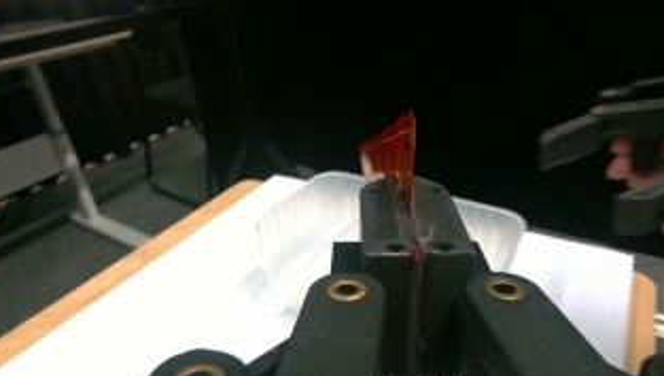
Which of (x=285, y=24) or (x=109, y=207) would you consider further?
(x=109, y=207)

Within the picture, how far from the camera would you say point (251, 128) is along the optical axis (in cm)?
157.3

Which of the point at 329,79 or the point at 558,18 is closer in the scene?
the point at 558,18

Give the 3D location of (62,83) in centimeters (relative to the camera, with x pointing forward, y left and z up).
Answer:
(214.9, 121.9, 47.1)

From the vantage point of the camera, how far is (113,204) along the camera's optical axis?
6.565 feet

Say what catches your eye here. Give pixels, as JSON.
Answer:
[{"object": "clear tray", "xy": [310, 228]}, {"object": "strip", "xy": [393, 156]}]

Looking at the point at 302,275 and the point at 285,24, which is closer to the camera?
the point at 302,275

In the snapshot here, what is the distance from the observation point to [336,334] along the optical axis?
0.062 m

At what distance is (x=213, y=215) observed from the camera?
0.675 metres

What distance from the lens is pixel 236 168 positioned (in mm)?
1669

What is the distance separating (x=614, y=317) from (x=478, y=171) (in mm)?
886

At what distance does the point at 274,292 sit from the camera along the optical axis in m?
0.466

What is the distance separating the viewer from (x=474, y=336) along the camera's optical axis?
69 mm

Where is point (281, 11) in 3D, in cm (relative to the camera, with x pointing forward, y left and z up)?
(142.9, 15.3, 53.9)

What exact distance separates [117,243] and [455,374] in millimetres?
1852

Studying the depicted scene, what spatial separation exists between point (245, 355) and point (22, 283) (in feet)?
4.937

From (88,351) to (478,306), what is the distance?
47.3 centimetres

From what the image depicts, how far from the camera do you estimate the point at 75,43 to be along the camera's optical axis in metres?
1.137
